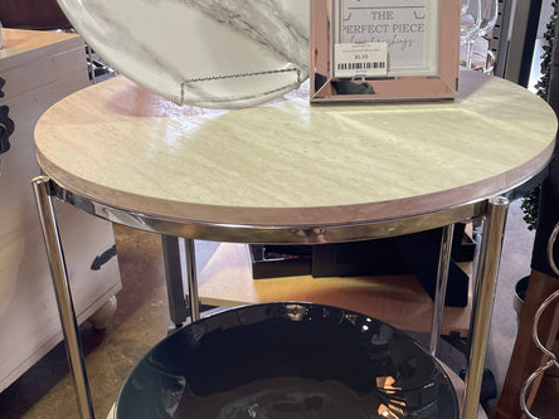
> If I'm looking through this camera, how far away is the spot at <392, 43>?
104.4 centimetres or so.
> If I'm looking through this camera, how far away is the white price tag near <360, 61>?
105.2 centimetres or so.
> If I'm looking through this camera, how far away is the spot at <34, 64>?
147.8 centimetres or so.
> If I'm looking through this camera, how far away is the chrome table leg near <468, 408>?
97.5 centimetres or so.
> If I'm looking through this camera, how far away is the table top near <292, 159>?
94.3 centimetres or so.
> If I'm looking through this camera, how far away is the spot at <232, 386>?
131.2 centimetres or so.
